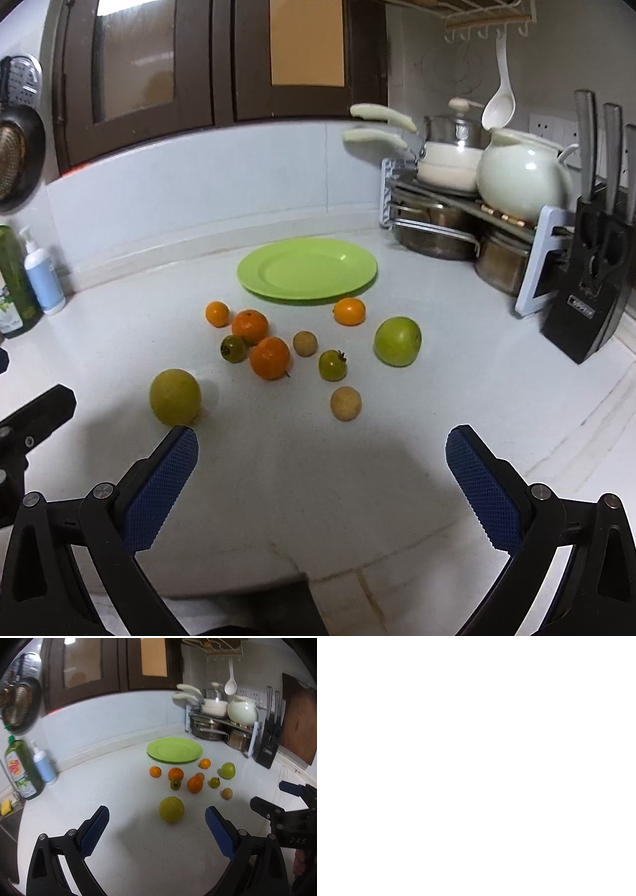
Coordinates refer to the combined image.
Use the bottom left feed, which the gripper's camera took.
[request] Camera-wise, the green plate near (x=174, y=749) or the green apple near (x=227, y=770), which is closer?
[reply] The green apple.
[request] How much greater is the camera distance to the spot at pixel (x=148, y=730) than to the large yellow-green citrus near (x=171, y=809)?
[reply] 36.9cm.
[request] Please estimate how far the spot at pixel (x=65, y=810) lies from the large yellow-green citrus near (x=171, y=809).
[reply] 27.9cm.
[request] Say the depth of the spot at pixel (x=65, y=810).
[reply] 24.8cm.
[request] Please identify which of the spot at pixel (x=87, y=851) and the spot at pixel (x=191, y=816) is nearest the camera.
[reply] The spot at pixel (x=87, y=851).
[request] how far the green plate near (x=174, y=749) from the green apple near (x=227, y=770)
[reply] 24.5cm.
[request] What distance is the spot at pixel (x=178, y=734) from the camera at?
[reply] 65.8cm.
[request] Judging from the image, how far is the spot at pixel (x=148, y=730) from the spot at pixel (x=87, y=851)?
[reply] 58.3cm.
